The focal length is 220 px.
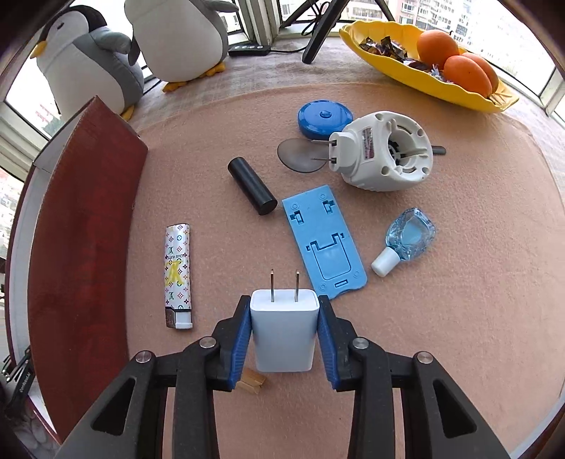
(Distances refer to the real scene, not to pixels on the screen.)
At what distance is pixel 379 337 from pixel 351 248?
0.065 m

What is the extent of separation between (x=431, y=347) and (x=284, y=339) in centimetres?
11.3

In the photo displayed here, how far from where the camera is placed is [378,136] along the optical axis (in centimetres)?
11.1

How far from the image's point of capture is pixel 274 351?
11.3cm

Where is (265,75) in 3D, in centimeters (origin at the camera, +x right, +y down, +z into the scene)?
(-2.4, -21.8, 21.7)

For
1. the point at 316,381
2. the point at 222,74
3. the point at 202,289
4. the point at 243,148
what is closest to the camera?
the point at 316,381

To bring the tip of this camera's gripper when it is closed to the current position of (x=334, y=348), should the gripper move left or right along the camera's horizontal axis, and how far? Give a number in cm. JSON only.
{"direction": "right", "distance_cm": 1.8}

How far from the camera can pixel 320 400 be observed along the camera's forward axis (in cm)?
12.3

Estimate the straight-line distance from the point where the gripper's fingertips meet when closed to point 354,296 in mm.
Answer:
48

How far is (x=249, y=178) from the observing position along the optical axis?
0.515ft

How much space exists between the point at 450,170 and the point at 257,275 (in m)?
0.199

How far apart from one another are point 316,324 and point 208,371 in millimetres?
61

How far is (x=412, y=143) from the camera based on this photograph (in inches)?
4.68

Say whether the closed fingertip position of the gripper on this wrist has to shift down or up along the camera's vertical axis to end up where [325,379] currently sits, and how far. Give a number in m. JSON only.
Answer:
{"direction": "down", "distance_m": 0.056}

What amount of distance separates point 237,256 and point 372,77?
0.266 meters

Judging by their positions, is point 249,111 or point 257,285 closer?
point 257,285

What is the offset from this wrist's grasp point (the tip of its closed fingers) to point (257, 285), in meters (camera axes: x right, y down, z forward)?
(-0.020, -0.008, 0.021)

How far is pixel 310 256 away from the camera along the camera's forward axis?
0.146 m

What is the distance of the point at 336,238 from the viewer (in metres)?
0.147

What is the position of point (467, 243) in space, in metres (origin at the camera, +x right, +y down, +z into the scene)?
(0.155, -0.001, 0.135)

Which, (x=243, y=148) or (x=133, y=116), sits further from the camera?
(x=133, y=116)

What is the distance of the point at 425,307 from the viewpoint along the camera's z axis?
0.427 feet

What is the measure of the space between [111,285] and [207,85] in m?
0.275

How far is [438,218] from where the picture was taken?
14.5cm

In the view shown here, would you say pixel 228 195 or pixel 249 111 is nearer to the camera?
pixel 228 195

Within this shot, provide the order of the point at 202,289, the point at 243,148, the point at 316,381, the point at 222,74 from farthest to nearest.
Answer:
the point at 222,74, the point at 243,148, the point at 202,289, the point at 316,381

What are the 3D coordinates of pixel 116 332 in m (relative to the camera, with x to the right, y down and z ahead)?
(-0.149, 0.078, 0.139)
